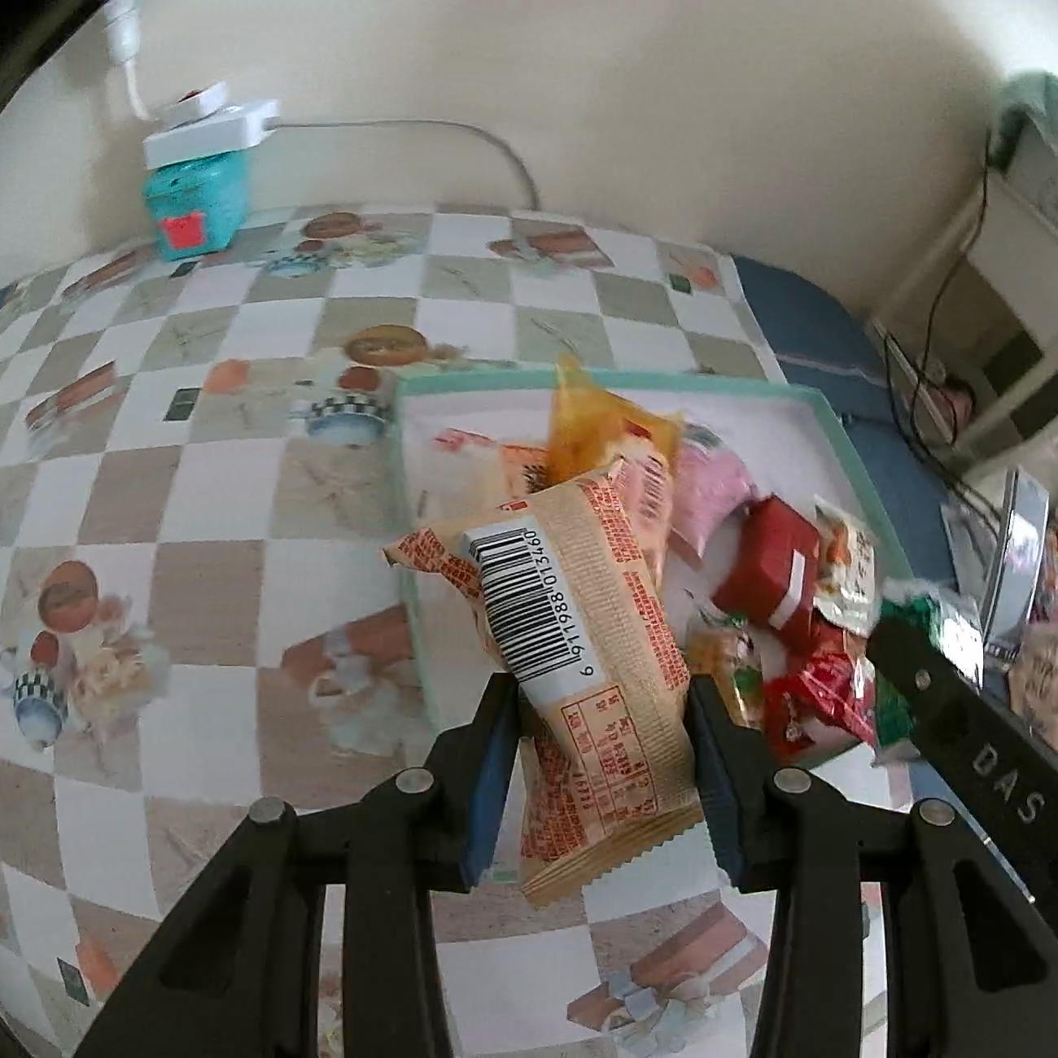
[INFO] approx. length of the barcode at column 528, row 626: 31 mm
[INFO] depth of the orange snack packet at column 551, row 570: 102 mm
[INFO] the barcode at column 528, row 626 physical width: 16 mm
